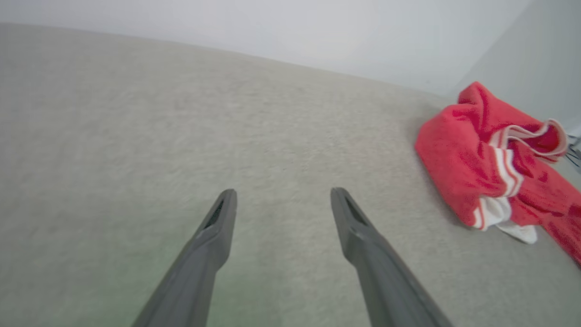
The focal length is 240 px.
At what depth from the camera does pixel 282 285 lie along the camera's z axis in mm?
140

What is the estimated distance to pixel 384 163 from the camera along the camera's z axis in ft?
0.767

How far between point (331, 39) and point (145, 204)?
463mm

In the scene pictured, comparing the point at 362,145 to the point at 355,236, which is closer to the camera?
the point at 355,236

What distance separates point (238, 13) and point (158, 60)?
21.6cm

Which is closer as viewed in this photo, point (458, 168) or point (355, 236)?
point (355, 236)

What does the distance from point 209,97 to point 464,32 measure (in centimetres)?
62.8

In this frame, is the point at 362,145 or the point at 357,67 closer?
the point at 362,145

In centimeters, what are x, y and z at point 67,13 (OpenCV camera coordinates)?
(-33.1, -22.4, 32.5)

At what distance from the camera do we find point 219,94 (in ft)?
0.764

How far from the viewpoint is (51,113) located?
0.168 metres

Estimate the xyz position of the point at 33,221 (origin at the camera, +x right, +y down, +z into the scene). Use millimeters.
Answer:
(-142, 32, 123)

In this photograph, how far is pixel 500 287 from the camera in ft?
0.626

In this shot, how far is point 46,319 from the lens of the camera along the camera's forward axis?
102 mm

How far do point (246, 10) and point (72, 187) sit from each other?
0.379 m

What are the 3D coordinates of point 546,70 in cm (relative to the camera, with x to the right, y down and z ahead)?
(84.6, -30.6, 75.9)

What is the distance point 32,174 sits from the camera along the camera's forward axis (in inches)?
5.41

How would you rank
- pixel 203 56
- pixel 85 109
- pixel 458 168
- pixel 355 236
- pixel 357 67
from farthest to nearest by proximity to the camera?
pixel 357 67 → pixel 203 56 → pixel 458 168 → pixel 85 109 → pixel 355 236

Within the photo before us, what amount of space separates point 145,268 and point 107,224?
1.39 inches

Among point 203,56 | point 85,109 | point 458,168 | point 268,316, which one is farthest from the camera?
point 203,56

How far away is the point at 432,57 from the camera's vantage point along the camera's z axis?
1.902 ft

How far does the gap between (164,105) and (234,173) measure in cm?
9.3

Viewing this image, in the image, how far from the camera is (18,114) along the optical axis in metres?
0.160
